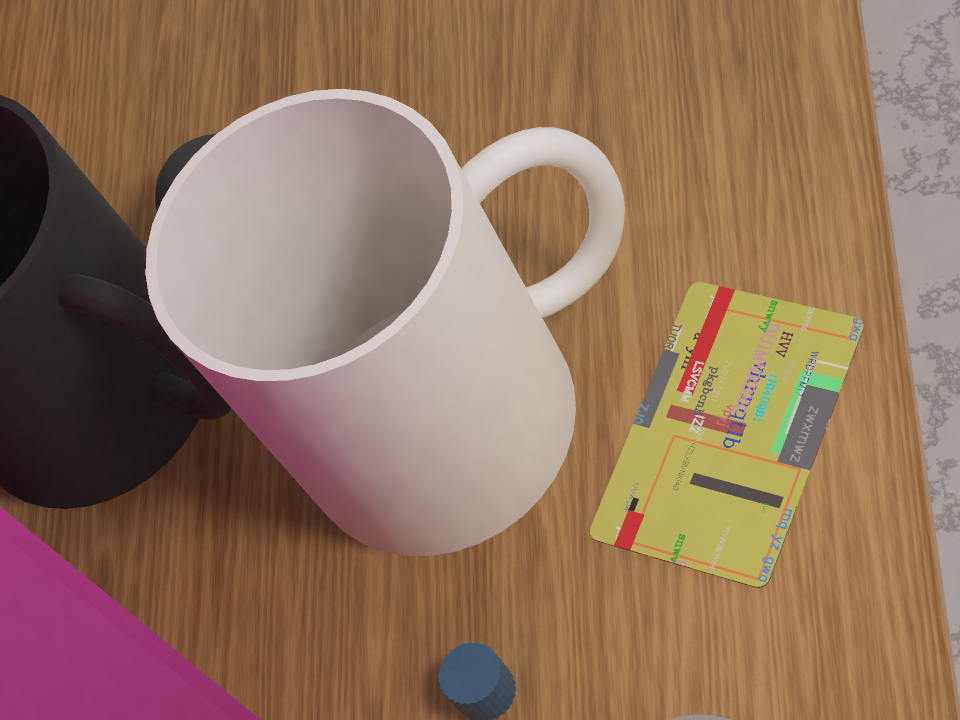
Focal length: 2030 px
Input: camera to the mug seen at (336,268) distance pls
Answer in a sentence.
Output: I'd say 59.5 cm.
Input: Estimate the distance between the camera and the spot at (181,206). Tell me briefly.
Output: Estimated at 53.2 cm.
Input: What's the z-distance of the card seen at (728,433) from the camera? Tell me briefly.
Output: Looks like 57.6 cm.
